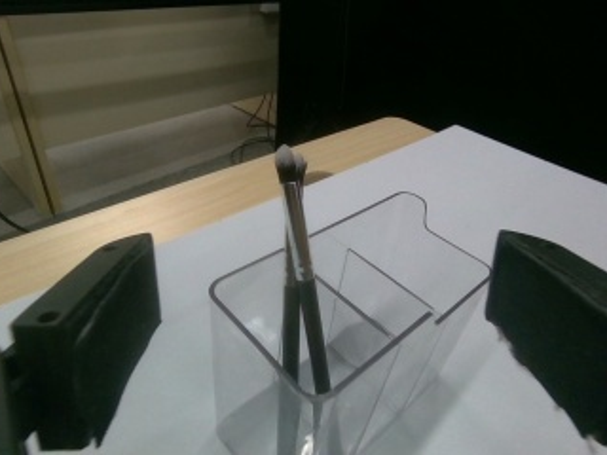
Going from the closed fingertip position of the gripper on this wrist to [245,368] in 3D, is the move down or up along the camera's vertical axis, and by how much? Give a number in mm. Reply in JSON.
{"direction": "down", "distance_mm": 43}

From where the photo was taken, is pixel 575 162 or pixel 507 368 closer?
pixel 507 368

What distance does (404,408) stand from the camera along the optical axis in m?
0.229

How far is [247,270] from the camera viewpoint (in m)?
0.161

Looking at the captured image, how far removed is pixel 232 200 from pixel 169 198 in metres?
0.062

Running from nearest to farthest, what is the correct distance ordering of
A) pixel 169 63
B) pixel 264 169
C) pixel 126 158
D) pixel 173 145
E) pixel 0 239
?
pixel 264 169, pixel 0 239, pixel 169 63, pixel 126 158, pixel 173 145

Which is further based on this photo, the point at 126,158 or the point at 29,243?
the point at 126,158

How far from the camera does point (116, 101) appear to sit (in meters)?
1.321

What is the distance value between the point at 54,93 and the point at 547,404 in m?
1.371

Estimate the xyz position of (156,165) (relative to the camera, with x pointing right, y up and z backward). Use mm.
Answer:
(-597, 250, -1638)

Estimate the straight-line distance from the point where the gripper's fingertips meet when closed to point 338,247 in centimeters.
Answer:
9.0

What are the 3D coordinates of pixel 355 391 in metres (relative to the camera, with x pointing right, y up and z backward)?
(0.017, -0.054, -0.137)

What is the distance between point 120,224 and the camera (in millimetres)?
364

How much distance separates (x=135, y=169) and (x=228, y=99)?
469 mm

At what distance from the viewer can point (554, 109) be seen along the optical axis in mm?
864

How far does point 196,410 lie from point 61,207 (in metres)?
1.404

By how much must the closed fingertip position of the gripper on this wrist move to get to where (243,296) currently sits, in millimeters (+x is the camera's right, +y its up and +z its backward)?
(-28, -20, -50)

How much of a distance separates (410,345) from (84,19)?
1.347 meters

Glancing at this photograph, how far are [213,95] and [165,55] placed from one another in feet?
0.860

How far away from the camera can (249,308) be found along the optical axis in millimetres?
169

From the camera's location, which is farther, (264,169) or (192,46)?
(192,46)

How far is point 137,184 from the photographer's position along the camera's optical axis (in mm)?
1522

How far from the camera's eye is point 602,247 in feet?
1.260

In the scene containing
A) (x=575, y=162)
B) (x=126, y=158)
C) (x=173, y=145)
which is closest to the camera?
(x=575, y=162)

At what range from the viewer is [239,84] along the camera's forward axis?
1669mm

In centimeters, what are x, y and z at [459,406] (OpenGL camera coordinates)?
(8.9, -10.2, -23.8)

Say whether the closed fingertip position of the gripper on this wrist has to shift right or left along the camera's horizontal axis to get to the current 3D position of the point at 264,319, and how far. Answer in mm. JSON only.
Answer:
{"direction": "left", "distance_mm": 21}
